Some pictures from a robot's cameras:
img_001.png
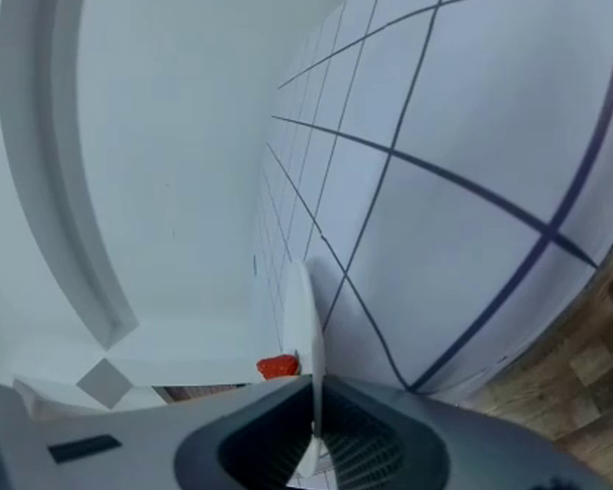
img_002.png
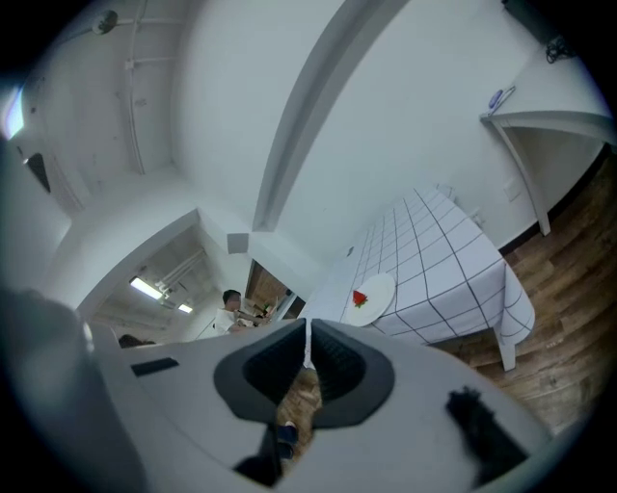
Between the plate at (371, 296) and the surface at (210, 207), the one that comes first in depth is the plate at (371, 296).
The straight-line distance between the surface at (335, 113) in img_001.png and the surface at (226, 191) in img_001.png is 53.2 cm.
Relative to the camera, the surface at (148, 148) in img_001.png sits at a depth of 48.7 cm.
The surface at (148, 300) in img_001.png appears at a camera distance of 79.2 cm.
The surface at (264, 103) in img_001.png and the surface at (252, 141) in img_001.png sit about 10.0 cm from each other.
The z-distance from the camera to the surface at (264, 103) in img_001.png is 49.6 cm.
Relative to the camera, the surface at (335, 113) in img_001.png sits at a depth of 14.7 cm.
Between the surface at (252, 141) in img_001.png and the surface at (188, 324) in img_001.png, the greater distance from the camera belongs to the surface at (188, 324) in img_001.png.
